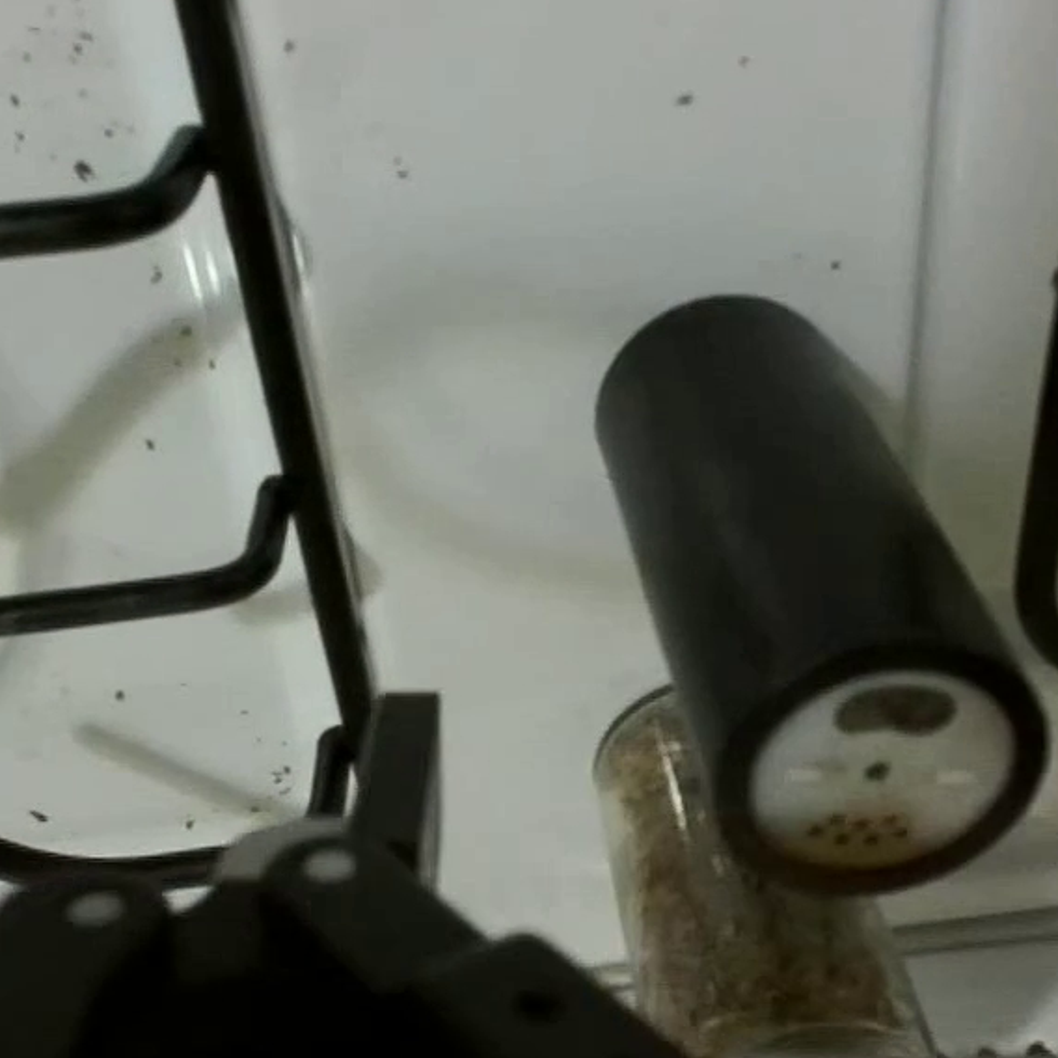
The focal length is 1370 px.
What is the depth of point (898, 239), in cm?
21.2
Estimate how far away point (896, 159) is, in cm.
20.5
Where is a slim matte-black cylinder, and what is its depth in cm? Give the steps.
Location: (809, 587)
Edges: (659, 640), (949, 545)
Size in the image = sqrt((949 - 659)^2 + (640 - 545)^2) = 305 px
Actual size: about 3.9 cm
Distance = focal length * actual size / size in the image = 1370 * 3.9 / 305 = 17.5 cm
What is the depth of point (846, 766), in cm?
16.2
